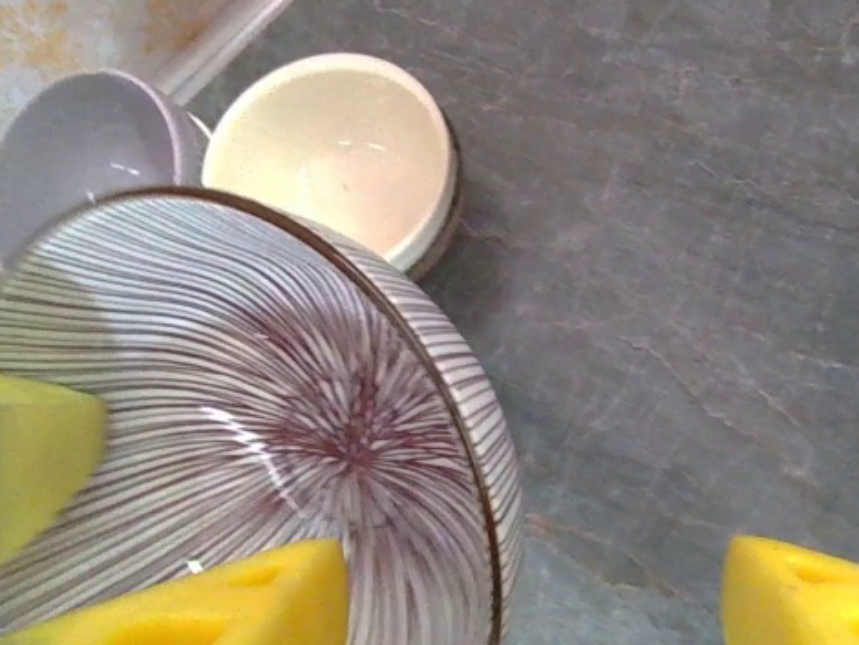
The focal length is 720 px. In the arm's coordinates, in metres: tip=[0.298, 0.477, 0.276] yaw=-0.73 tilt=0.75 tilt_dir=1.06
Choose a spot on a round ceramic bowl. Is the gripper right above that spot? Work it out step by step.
Round ceramic bowl: at (335, 139)
Going straight down, the gripper lands at: (641, 521)
Gap right in the image ≈ -0.147 m
Gap up in the image ≈ 0.189 m
Image right, in the arm's axes = (cos(yaw), sin(yaw)) = (cos(-0.73), sin(-0.73)) = (0.745, -0.667)
Image up, in the arm's axes = (-sin(yaw), cos(yaw)) = (0.667, 0.745)
Move = gap right × image right + gap up × image up = -0.147 × (0.745, -0.667) + 0.189 × (0.667, 0.745) = (0.017, 0.239) m
Goal = tip + move = (0.298, 0.477) + (0.017, 0.239) = (0.315, 0.716) m
Length of the move = √(0.017² + 0.239²) = 0.240 m
Lined up (within 0.02 m)? 0.240 ≥ 0.02, so no
